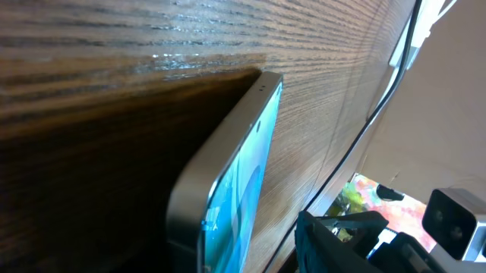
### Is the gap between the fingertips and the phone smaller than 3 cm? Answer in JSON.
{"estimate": false}

